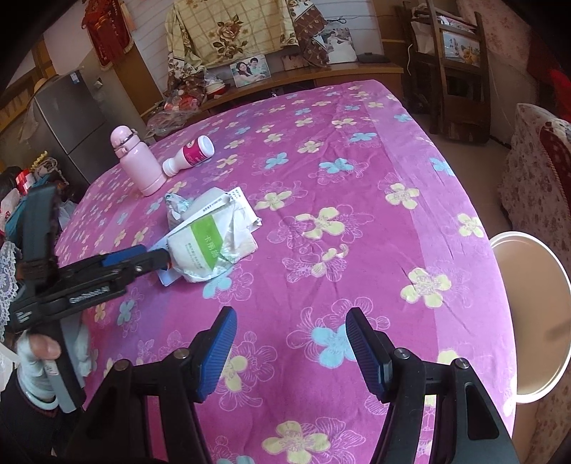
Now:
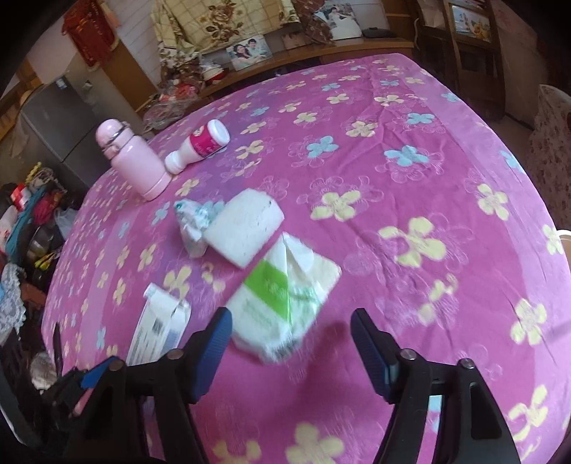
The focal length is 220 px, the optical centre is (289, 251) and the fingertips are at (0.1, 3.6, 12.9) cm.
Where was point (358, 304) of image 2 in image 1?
[271, 261]
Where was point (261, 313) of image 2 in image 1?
[196, 257]
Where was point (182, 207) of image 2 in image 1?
[170, 197]
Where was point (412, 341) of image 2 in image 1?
[305, 286]
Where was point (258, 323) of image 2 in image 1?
[192, 262]
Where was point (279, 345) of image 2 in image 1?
[202, 279]
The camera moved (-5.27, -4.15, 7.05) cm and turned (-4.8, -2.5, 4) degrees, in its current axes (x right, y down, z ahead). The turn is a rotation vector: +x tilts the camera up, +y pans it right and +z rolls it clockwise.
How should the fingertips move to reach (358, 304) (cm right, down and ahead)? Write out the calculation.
Same point in image 1: (271, 261)
Lens distortion: small
Corrected for the turn = (271, 261) rotated by (4.8, 2.5, -4) degrees = (281, 243)
Disparity in x = 281 - 358 = -77 px
Pixels from centre = 281 - 289 = -8 px
Depth = (focal length * move right - pixels from centre * move ahead) / disparity = (220 * (-5.27) - (-8) * 7.05) / (-77) = (-1159.4 - (-56.4)) / (-77) = -1103 / (-77) = 14.3 cm
Right of the camera ~ 4.8 cm
Down from the camera ~ 3.6 cm
From the fingertips = (right, down, depth) - fingertips = (4.8, 3.6, 14.3) - (0.1, 3.6, 12.9) = (4.7, 0.0, 1.4) cm
If I closed now, would that point be between the fingertips? maybe
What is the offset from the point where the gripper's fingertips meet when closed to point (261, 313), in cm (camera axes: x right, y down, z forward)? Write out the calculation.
Same point in image 1: (196, 257)
Lens distortion: small
Corrected for the turn = (196, 257) rotated by (4.8, 2.5, -4) degrees = (207, 245)
Disparity in y = 245 - 313 = -68 px
Pixels from centre = 245 - 251 = -6 px
Depth = (focal length * move down - pixels from centre * move ahead) / disparity = (220 * (-4.15) - (-6) * 7.05) / (-68) = (-913 - (-42.3)) / (-68) = -870.7 / (-68) = 12.8 cm
Right of the camera = (x - centre x) * depth / focal length = (261 - 289) * 12.8 / 220 = -1.6 cm
Down from the camera = (y - centre y) * depth / focal length = (313 - 251) * 12.8 / 220 = 3.6 cm
From the fingertips = (right, down, depth) - fingertips = (-1.6, 3.6, 12.8) - (0.1, 3.6, 12.9) = (-1.7, 0.0, -0.1) cm
If I closed now, would that point be between the fingertips? yes
